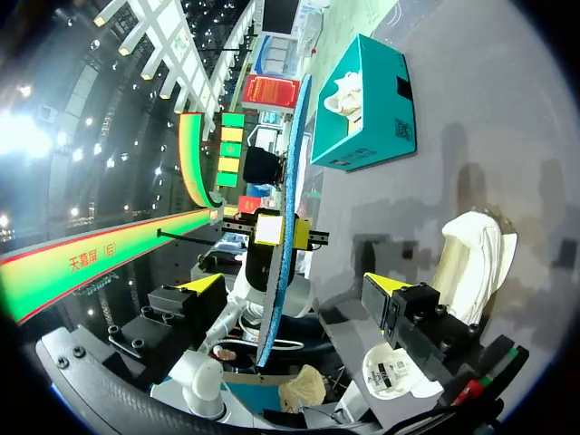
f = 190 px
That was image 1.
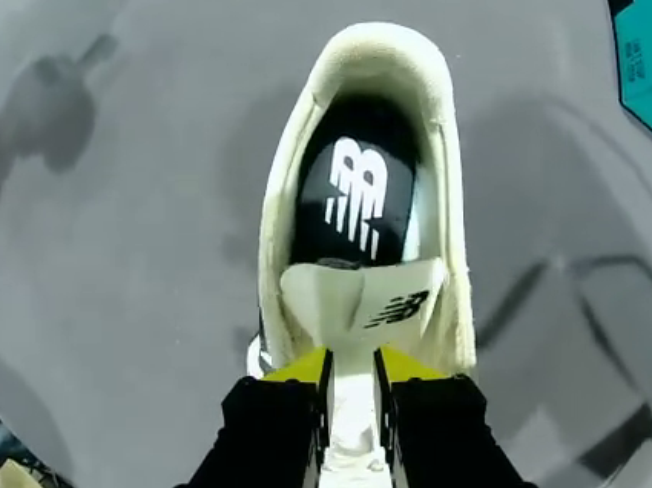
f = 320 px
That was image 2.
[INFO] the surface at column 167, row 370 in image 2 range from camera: 0.212 meters.
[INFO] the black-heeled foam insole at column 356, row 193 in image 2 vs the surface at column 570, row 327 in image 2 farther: The surface at column 570, row 327 in image 2.
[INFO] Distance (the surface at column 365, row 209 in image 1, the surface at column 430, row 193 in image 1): 0.246 meters.
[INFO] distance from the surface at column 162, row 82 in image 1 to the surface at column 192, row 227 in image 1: 6.364 meters.
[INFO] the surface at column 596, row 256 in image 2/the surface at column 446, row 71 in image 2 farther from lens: The surface at column 596, row 256 in image 2.
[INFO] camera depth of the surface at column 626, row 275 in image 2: 0.196 meters.
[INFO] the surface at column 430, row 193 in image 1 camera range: 0.291 meters.
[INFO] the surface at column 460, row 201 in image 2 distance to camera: 0.115 meters.
